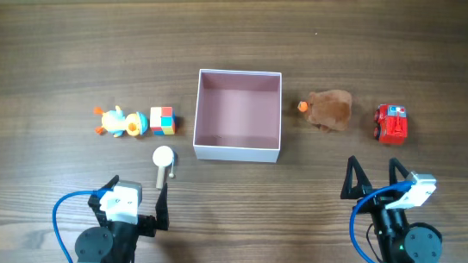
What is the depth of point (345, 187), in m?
0.722
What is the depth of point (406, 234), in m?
0.598
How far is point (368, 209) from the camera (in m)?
0.703
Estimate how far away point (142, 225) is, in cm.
70.7
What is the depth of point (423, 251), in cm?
58.8
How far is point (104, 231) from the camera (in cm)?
60.2
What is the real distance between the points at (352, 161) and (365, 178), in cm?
5.2
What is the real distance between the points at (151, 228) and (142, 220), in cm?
3.1
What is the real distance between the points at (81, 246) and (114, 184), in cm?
20.1
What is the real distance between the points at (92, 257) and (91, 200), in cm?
15.5
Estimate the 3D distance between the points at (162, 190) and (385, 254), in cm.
41.7
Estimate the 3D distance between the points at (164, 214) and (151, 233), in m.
0.045
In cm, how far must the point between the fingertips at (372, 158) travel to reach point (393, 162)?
4.8
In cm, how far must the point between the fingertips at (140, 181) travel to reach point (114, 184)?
5.2
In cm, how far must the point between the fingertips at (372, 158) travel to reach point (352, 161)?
5.4
